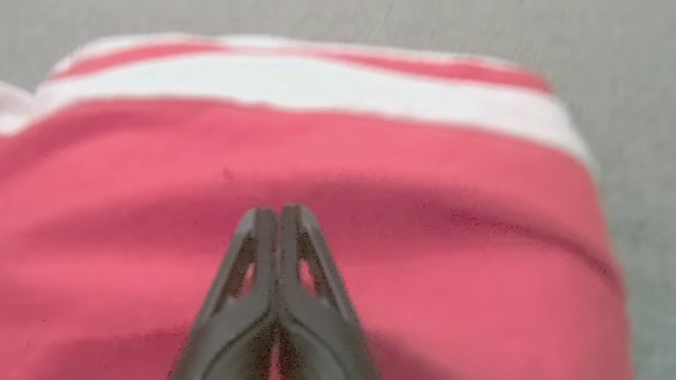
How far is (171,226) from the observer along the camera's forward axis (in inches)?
4.28

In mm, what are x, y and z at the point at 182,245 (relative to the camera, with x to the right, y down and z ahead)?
(-29, 10, 108)

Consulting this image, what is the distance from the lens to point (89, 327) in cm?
9.5

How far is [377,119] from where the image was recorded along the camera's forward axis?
0.127m

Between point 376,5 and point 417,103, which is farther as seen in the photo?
point 376,5

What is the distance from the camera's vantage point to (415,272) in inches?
4.18

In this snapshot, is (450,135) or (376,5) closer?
(450,135)

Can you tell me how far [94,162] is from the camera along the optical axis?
122mm

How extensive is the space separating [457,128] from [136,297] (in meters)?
0.073

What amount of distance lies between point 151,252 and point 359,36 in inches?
5.50

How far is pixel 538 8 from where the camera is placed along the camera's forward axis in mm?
233

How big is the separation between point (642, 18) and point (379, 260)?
177 millimetres

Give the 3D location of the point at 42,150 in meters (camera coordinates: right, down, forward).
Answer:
(-0.068, -0.009, 0.128)

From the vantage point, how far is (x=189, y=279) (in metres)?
0.104

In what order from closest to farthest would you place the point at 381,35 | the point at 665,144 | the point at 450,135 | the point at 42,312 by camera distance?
the point at 42,312 < the point at 450,135 < the point at 665,144 < the point at 381,35

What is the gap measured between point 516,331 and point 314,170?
4.5 centimetres

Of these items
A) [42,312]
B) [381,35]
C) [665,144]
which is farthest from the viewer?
[381,35]

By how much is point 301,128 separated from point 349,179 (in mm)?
19

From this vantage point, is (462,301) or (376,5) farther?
(376,5)

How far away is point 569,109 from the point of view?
0.189m

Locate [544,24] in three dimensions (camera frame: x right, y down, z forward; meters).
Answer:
(0.076, -0.061, 0.225)

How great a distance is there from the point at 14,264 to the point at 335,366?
2.84 inches

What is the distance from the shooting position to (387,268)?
10.7cm
